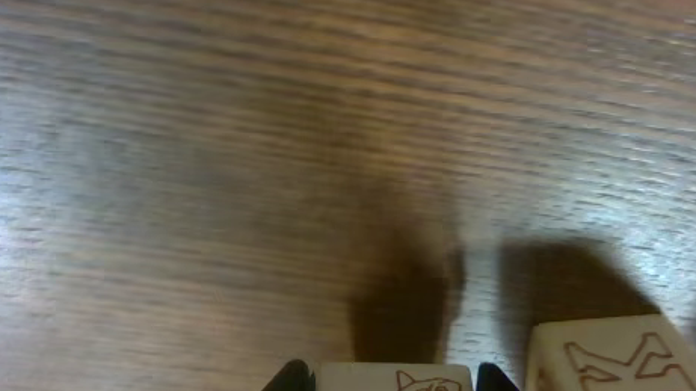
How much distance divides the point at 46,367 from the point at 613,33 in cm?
13.1

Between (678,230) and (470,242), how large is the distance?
41 mm

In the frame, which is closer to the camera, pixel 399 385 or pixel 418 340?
pixel 399 385

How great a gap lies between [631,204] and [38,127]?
0.106m

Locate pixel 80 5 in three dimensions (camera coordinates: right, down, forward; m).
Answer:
(-0.039, -0.028, 0.077)

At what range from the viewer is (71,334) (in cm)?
10.7

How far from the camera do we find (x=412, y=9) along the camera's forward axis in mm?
75

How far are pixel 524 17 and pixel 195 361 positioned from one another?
9.5cm

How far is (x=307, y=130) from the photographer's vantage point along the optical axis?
8.4 cm

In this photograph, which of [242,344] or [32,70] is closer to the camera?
[32,70]

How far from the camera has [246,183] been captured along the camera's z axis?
0.293 feet

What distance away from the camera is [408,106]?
8.2cm

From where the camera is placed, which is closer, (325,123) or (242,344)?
(325,123)

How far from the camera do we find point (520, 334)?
10.4 cm

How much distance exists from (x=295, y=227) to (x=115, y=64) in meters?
0.040

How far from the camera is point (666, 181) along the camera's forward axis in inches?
3.39

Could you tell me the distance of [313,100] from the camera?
0.268ft

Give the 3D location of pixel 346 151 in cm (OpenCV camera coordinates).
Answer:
(0.0, -0.8, 8.6)

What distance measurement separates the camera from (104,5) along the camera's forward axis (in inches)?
3.01

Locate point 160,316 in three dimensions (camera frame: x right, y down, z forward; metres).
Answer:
(-0.039, 0.025, 0.104)

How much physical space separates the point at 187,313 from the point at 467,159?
0.065m
